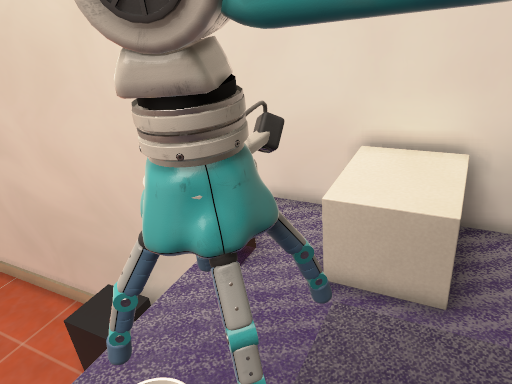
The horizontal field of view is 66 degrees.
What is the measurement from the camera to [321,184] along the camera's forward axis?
0.84 metres

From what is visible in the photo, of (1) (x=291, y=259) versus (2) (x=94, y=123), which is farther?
(2) (x=94, y=123)

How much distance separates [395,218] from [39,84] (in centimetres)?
106.2

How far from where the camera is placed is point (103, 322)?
1.17 meters

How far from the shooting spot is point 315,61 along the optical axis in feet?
2.40

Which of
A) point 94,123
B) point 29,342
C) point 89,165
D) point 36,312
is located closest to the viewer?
point 94,123

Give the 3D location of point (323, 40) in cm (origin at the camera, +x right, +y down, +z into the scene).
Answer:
(12.1, -27.1, 71.0)

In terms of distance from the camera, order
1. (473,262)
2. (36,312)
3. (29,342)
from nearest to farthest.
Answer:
(473,262) → (29,342) → (36,312)

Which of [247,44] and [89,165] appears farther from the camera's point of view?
[89,165]

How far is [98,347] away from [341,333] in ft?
2.89

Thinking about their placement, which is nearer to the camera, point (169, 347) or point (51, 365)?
point (169, 347)

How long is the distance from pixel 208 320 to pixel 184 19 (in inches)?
19.59

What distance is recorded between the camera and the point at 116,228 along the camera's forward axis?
1269mm

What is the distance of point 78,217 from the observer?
4.415 feet

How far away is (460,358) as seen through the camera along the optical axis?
0.49 meters

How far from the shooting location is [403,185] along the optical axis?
583 mm

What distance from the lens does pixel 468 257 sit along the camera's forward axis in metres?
0.66

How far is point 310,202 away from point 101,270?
2.987 ft

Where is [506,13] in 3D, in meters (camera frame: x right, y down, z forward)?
(0.361, -0.257, 0.573)

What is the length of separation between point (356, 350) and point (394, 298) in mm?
118

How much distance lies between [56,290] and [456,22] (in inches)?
66.05

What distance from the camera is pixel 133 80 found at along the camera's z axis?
0.18m

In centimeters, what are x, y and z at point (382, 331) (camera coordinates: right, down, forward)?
(17.0, 18.7, 53.4)
